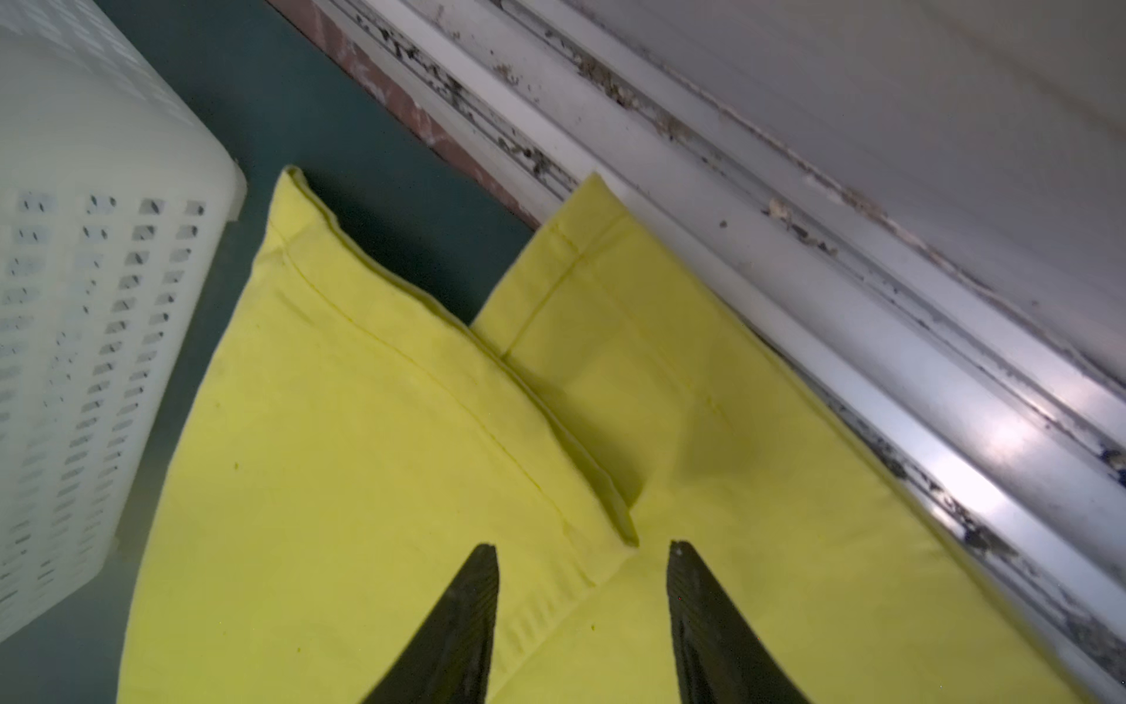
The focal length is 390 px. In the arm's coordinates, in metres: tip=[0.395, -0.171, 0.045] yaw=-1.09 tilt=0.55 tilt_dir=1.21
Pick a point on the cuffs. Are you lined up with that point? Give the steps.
Cuffs: pixel (427, 341)
Spot straight below the gripper: (607, 518)
Error right in the picture ≈ -0.062 m
Error up in the picture ≈ 0.049 m
Picture right, in the arm's axes = (cos(yaw), sin(yaw)) = (cos(-1.09), sin(-1.09)) = (0.462, -0.887)
Picture up, in the arm's axes = (-sin(yaw), cos(yaw)) = (0.887, 0.462)
Move = error right × picture right + error up × picture up = -0.062 × (0.462, -0.887) + 0.049 × (0.887, 0.462) = (0.015, 0.078) m
New position = tip + move = (0.395, -0.171) + (0.015, 0.078) = (0.410, -0.093) m
Length of the move = √(0.015² + 0.078²) = 0.079 m
Lined up (within 0.02 m)? 0.079 ≥ 0.02, so no
